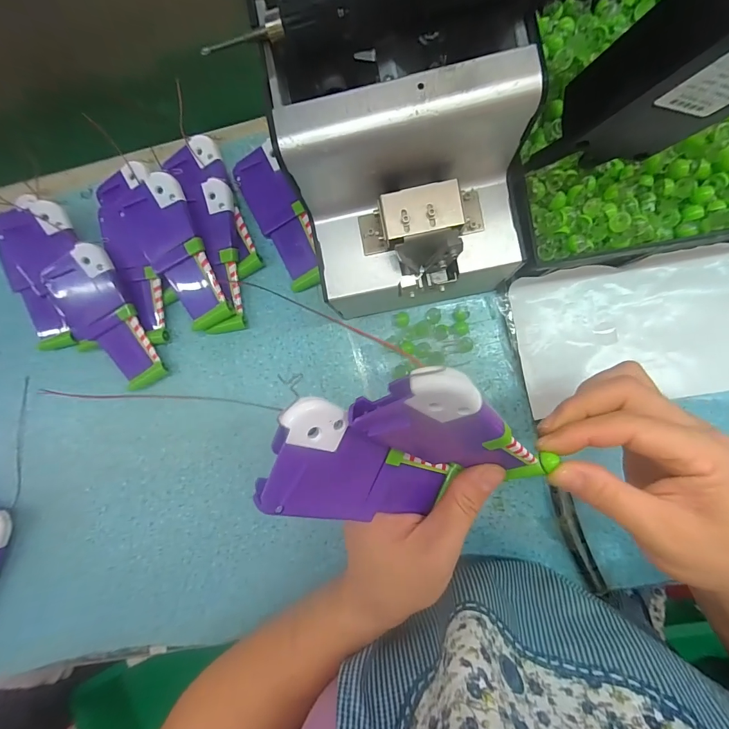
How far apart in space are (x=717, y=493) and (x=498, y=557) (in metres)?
0.163

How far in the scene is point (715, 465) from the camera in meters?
0.172

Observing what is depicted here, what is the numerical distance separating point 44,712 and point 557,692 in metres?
0.720

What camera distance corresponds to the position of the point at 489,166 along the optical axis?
0.745 ft

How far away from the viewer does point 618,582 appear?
0.288 meters

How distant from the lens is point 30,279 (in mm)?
314

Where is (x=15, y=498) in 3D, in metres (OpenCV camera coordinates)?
(-0.317, 0.122, 0.341)

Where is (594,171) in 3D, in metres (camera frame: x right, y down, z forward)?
(0.157, -0.132, 0.256)

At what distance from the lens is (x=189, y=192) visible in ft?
1.001

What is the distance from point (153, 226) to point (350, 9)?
22.0cm

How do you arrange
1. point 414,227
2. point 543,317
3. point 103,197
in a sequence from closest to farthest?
point 414,227 < point 543,317 < point 103,197

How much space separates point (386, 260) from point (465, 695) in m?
0.221

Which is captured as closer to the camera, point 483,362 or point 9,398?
point 483,362

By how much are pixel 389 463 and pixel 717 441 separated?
154 millimetres

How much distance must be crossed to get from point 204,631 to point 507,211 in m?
0.403

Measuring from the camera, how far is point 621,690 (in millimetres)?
196

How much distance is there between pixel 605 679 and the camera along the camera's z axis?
202mm

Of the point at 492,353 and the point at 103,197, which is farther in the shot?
the point at 103,197

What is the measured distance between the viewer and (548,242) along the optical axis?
0.832 feet

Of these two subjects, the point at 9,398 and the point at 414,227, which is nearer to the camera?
the point at 414,227

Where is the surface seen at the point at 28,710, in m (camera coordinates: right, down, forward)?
(-0.443, 0.456, 0.496)

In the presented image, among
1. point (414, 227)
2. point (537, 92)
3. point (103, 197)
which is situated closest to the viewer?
point (537, 92)

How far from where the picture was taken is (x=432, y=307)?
0.305 metres
